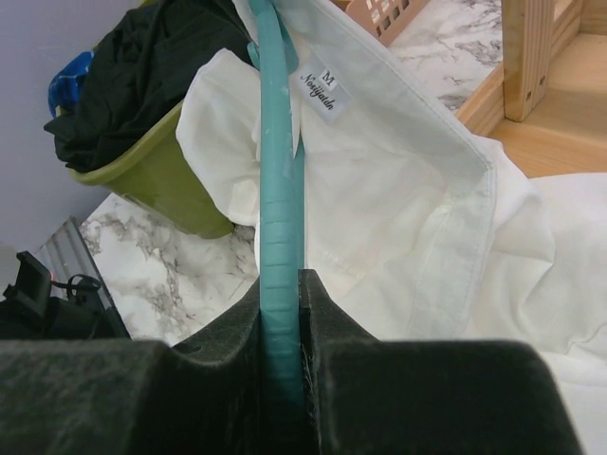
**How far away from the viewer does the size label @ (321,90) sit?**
about 19.3 cm

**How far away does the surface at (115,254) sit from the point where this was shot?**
about 56.7 cm

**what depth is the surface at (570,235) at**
about 23.7 cm

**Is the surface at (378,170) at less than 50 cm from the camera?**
yep

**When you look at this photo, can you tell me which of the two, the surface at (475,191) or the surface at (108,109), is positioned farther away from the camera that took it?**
the surface at (108,109)

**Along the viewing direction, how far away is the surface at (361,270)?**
about 25.5 cm

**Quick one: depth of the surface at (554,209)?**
about 24.3 cm

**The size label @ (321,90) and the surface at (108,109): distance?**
about 32.7 cm

